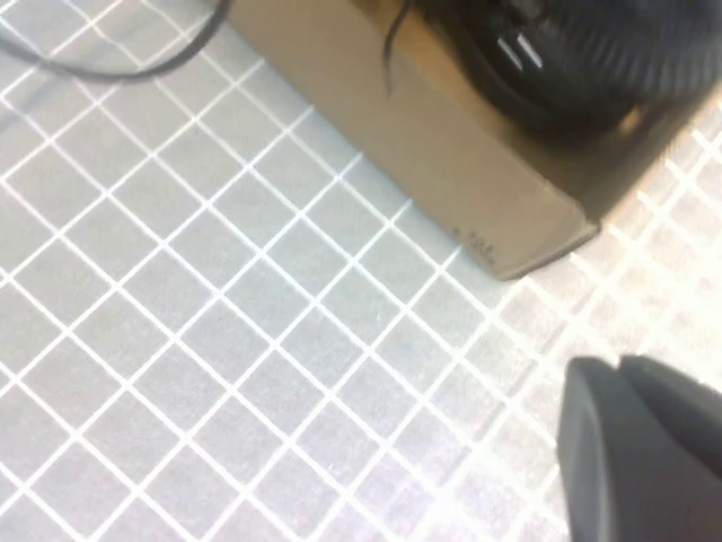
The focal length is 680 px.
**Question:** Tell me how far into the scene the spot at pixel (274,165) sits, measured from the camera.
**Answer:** roughly 0.463 m

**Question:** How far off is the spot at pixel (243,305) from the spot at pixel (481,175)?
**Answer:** roughly 0.169 m

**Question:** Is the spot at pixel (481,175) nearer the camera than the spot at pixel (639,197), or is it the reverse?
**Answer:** the spot at pixel (481,175)

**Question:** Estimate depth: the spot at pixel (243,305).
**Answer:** roughly 0.435 m

